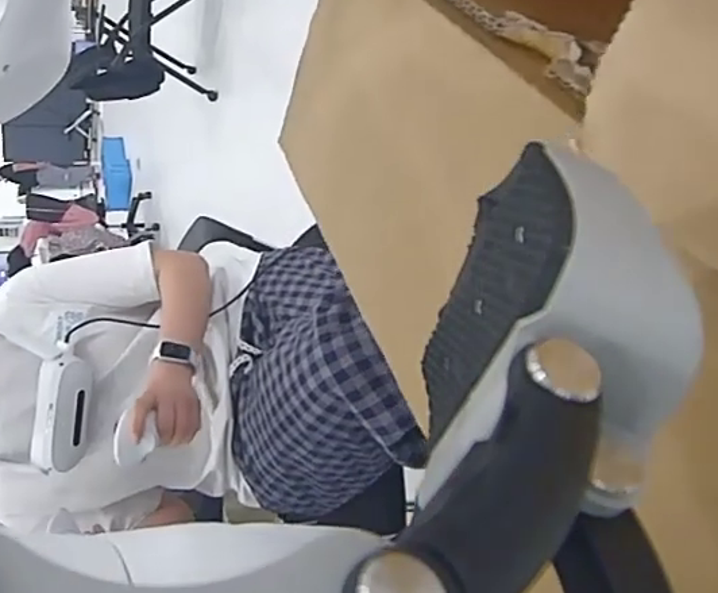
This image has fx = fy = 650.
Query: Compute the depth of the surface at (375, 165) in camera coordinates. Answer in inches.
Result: 10.7 in
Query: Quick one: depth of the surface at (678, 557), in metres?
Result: 0.172 m
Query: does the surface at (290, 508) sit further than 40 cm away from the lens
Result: yes
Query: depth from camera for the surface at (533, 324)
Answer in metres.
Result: 0.086 m
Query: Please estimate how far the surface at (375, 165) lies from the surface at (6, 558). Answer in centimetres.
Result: 22.8 cm
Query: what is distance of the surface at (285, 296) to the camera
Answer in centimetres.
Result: 90.2 cm
